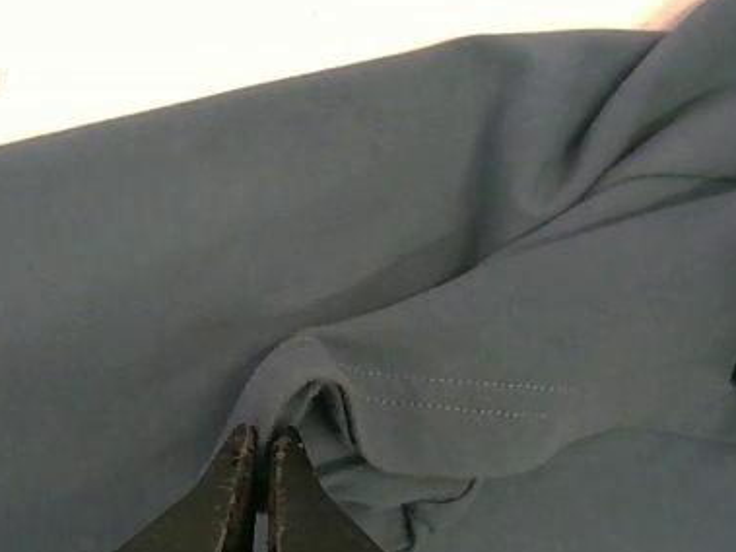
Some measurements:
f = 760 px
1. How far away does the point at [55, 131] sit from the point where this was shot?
Close to 17.8 centimeters.
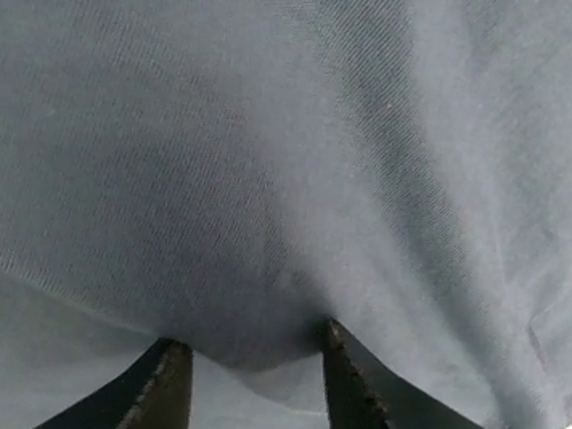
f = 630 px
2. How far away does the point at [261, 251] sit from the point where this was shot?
Close to 13.4 centimeters.
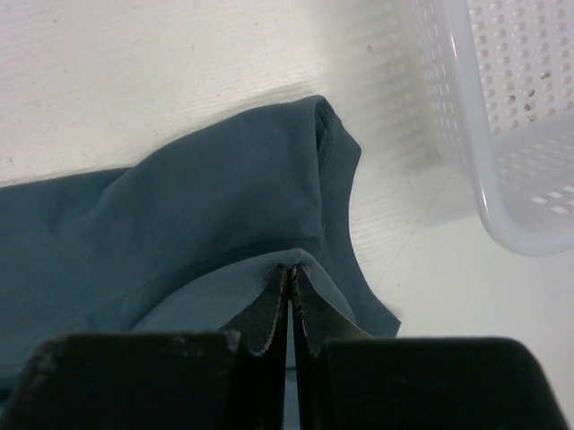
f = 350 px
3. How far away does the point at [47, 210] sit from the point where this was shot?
Close to 22.9 centimeters.
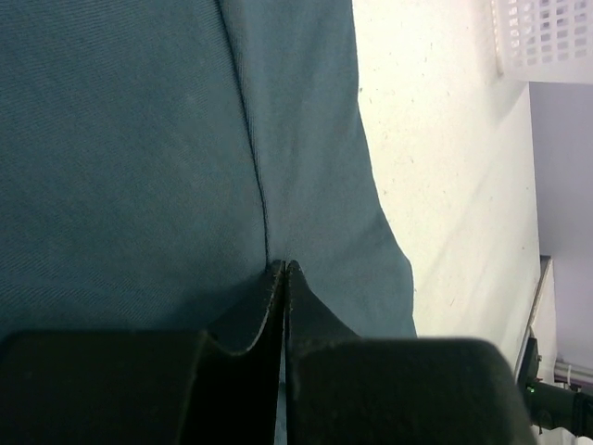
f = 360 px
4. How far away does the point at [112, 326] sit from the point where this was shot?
Close to 10.1 centimeters.
